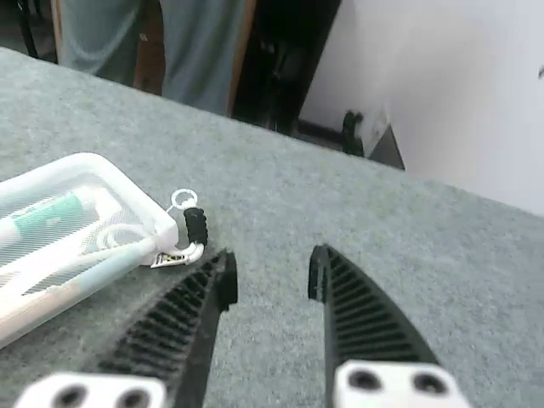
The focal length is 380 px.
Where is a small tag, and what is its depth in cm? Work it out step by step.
Position in the image: (163, 259)
Edge pixels: (154, 260), (186, 257)
Span in the image = sqrt((186 - 154)^2 + (260 - 257)^2) = 32 px
Real span ≈ 2.6 cm
Depth = focal length * real span / span in the image = 380 * 2.6 / 32 = 30.9 cm
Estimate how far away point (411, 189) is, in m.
0.482
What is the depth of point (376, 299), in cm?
9.7
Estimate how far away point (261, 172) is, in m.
0.428
